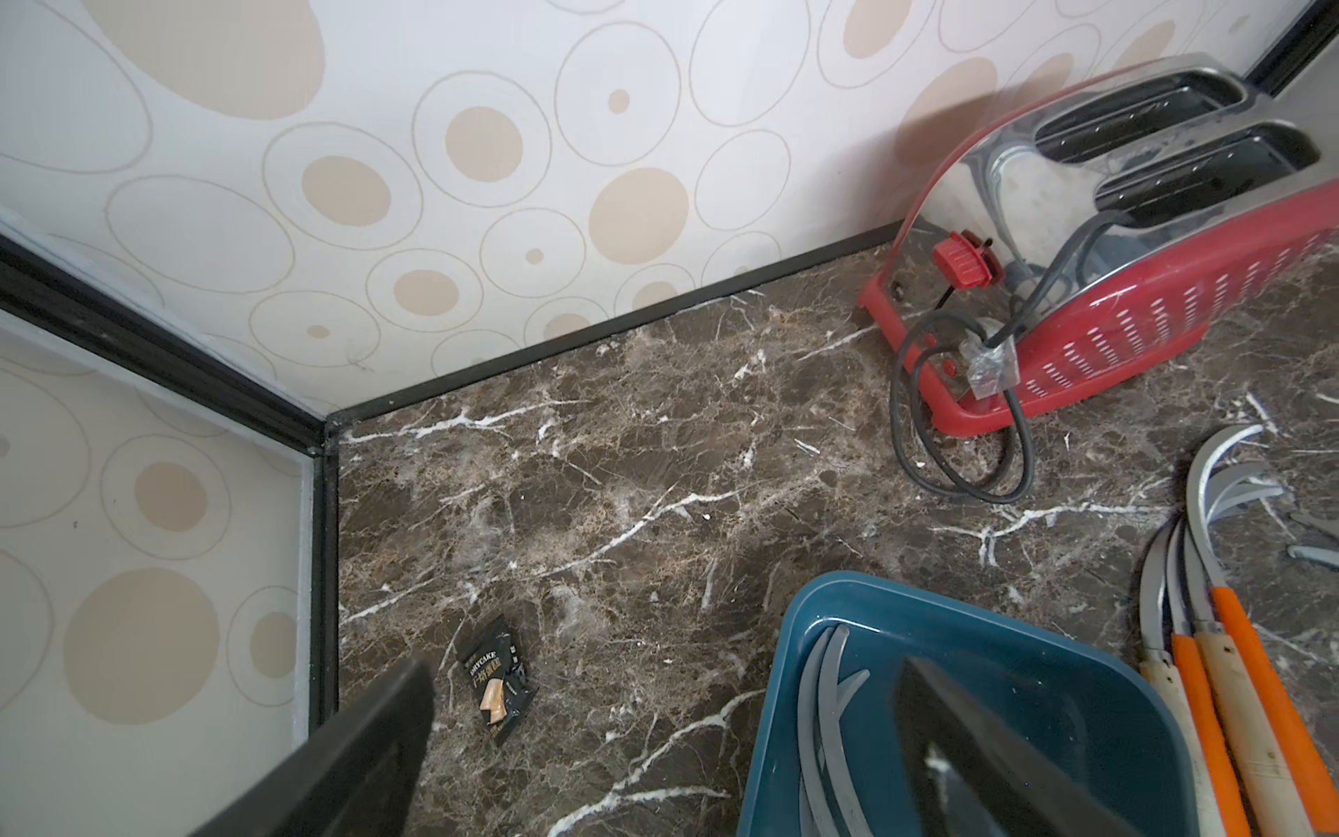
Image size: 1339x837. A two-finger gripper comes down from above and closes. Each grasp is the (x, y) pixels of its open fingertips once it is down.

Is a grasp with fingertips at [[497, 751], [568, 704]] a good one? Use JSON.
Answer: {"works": false, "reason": "slips"}

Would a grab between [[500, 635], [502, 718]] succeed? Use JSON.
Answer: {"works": false, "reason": "too_narrow"}

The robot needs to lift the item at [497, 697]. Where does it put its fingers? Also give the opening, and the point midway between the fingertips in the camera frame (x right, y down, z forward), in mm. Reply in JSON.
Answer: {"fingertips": [[468, 703], [533, 650]], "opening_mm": 64, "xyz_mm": [-139, 207, 400]}

